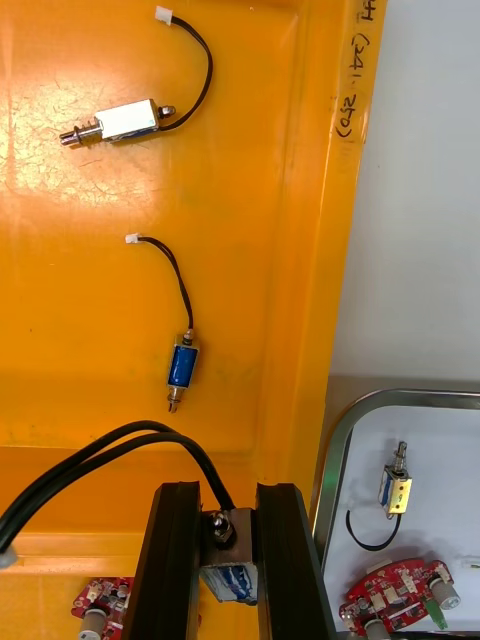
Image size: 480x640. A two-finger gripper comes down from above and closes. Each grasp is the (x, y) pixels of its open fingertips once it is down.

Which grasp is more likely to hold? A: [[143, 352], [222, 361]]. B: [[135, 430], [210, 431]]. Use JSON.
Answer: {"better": "A", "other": "misses"}

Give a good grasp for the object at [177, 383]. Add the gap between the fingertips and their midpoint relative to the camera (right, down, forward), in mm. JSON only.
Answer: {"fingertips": [[151, 363], [209, 375]], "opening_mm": 38, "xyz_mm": [-32, 37, 248]}

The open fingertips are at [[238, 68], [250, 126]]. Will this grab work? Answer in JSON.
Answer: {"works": false, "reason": "misses"}

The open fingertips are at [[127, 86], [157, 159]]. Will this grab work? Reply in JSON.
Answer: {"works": true}

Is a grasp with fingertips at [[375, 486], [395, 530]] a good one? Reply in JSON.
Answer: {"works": false, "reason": "slips"}

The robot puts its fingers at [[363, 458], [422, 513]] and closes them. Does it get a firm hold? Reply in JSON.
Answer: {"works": true}

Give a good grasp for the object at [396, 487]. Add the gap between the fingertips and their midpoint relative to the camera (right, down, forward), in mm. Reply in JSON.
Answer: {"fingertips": [[364, 484], [412, 498]], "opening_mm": 41, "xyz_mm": [115, 132, 284]}

